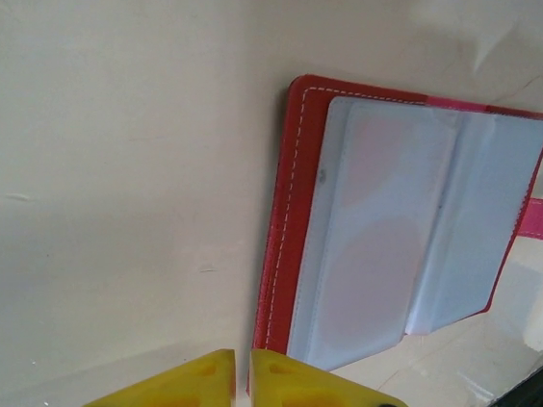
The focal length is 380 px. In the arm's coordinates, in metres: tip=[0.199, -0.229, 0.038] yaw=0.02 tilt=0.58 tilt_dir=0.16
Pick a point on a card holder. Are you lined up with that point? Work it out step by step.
Card holder: pixel (409, 218)
Where the gripper would land: (200, 323)
Error right in the image ≈ 0.078 m
Error up in the image ≈ 0.018 m
Image right, in the arm's axes = (cos(yaw), sin(yaw)) = (cos(0.02), sin(0.02)) = (1.000, 0.020)
Image up, in the arm's axes = (-sin(yaw), cos(yaw)) = (-0.020, 1.000)
Move = error right × image right + error up × image up = 0.078 × (1.000, 0.020) + 0.018 × (-0.020, 1.000) = (0.078, 0.020) m
Goal = tip + move = (0.199, -0.229) + (0.078, 0.020) = (0.277, -0.209) m
Distance to move = √(0.078² + 0.020²) = 0.081 m
Lined up (within 0.02 m)? 0.081 ≥ 0.02, so no
